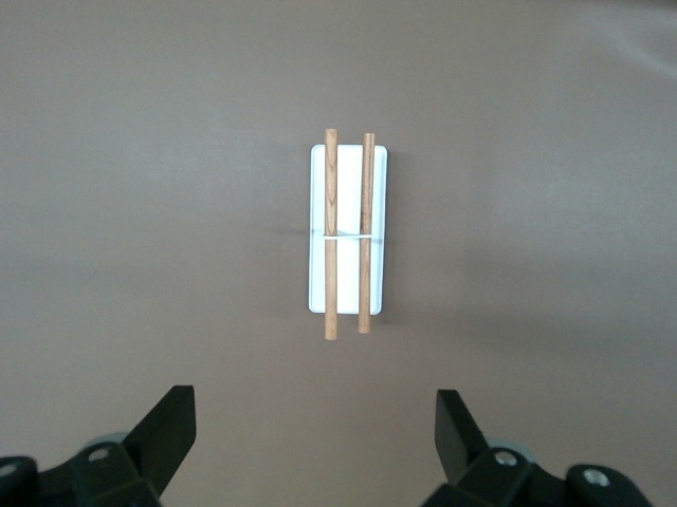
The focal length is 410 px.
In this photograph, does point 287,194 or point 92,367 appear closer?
point 287,194

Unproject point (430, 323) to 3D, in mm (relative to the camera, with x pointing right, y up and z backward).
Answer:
(130, -97, -607)

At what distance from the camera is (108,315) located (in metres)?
0.625

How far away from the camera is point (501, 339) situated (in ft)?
1.987

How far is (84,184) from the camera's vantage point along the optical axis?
60.2cm

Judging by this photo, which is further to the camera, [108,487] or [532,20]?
[532,20]

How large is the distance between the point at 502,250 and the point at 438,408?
482 millimetres

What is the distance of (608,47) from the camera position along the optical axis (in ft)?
1.810

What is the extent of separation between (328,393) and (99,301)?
0.377 m

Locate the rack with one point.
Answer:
[349, 189]

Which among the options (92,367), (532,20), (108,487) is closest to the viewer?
(108,487)

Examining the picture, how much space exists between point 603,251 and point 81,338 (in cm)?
79.2

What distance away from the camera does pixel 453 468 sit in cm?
12.8

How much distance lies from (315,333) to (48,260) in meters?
0.421

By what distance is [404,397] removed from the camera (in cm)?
62.3

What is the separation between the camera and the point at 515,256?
0.590m

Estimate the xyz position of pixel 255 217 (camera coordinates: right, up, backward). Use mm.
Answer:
(-126, 60, -599)

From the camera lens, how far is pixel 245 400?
634 mm
